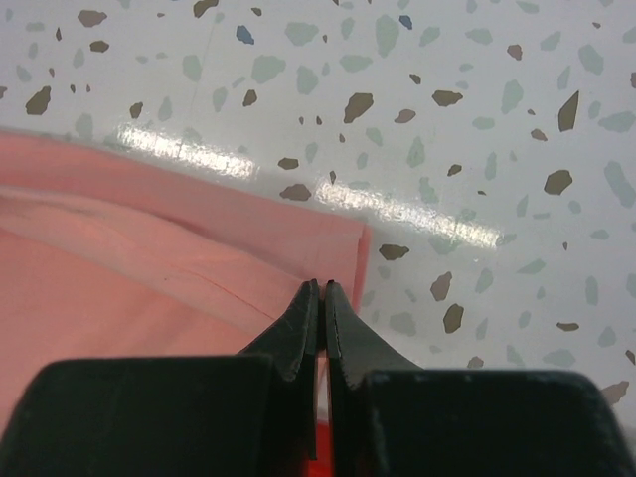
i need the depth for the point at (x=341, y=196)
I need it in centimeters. 26.5
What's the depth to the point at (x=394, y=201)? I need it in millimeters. 263
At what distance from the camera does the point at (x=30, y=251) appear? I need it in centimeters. 27.4
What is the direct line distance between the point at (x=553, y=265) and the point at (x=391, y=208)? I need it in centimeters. 11.3
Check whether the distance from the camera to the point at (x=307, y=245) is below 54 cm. yes
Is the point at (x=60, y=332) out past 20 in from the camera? no
